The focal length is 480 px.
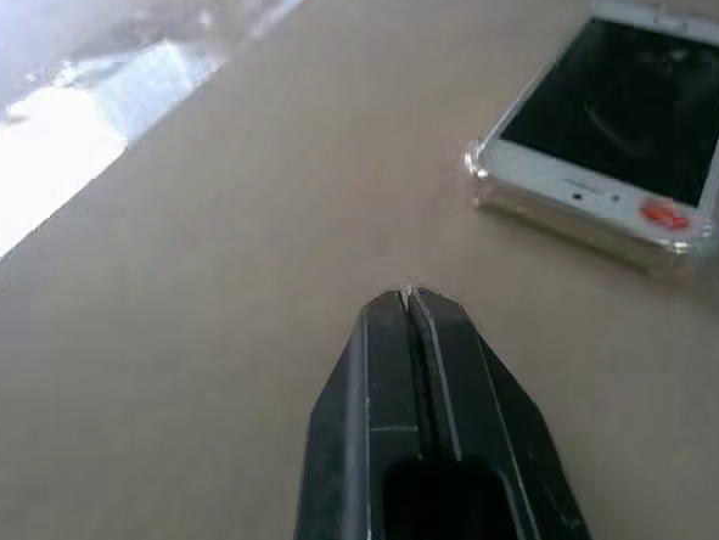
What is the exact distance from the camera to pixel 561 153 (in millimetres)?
130

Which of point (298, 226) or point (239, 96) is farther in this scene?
point (239, 96)

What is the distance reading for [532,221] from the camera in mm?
132

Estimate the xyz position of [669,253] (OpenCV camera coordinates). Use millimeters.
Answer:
(75, -4, 115)

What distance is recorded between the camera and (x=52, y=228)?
0.135 meters

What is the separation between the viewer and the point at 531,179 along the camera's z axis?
0.409 feet

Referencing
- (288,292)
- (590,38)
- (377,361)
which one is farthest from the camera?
(590,38)

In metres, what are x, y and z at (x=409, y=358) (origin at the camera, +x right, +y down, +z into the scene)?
(0.007, 0.013, 0.069)

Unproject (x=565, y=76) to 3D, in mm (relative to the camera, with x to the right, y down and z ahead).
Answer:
(67, -63, 155)

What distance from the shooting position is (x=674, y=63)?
0.161 metres

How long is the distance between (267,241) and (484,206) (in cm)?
6.2

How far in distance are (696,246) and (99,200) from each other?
6.34 inches

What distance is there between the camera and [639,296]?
12.7cm

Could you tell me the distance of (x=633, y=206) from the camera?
11.9 centimetres

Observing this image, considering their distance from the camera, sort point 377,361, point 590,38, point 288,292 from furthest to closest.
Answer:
point 590,38, point 288,292, point 377,361

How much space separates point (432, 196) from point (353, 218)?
2.4 centimetres

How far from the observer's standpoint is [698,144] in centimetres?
13.4

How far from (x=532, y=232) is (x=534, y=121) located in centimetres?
3.4

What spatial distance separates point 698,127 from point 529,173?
0.193 feet

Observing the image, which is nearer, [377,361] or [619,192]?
[377,361]

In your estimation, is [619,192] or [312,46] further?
[312,46]

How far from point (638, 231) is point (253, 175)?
0.106m

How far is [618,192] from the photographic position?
0.122 metres
